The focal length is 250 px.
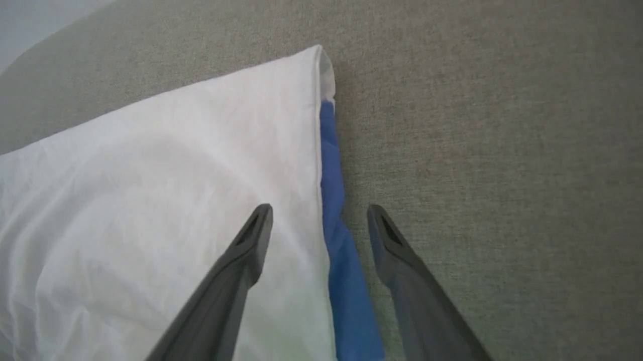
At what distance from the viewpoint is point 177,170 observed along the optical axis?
0.563 ft

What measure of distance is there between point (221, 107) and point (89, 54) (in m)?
0.23

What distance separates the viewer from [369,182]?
0.13m

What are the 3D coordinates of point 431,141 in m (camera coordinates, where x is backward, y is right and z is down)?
(-0.126, 0.057, -0.019)

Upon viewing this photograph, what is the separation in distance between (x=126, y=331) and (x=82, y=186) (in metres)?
0.12

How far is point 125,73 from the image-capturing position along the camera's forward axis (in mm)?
223

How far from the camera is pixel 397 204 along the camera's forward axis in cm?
12.4

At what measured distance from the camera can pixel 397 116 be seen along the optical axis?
0.13 meters

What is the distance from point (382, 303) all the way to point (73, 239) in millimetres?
224

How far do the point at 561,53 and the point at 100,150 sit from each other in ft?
1.02

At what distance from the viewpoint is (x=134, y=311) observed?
152 millimetres

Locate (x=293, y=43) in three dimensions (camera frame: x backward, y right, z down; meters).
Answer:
(-0.169, -0.018, -0.093)

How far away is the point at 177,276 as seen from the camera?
0.15m

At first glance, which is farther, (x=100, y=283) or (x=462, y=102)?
(x=100, y=283)

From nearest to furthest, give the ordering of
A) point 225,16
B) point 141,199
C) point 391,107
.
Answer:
point 391,107 → point 141,199 → point 225,16

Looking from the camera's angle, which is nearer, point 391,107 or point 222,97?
point 391,107

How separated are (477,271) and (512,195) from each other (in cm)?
3.8

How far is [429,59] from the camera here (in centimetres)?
13.9

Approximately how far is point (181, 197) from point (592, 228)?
0.721ft

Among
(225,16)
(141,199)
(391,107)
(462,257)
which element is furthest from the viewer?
(225,16)

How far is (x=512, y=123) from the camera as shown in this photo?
4.67 inches

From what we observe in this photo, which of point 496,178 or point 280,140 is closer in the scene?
point 496,178

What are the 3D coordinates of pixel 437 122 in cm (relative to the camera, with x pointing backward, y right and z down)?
(-12.8, 6.1, -2.9)
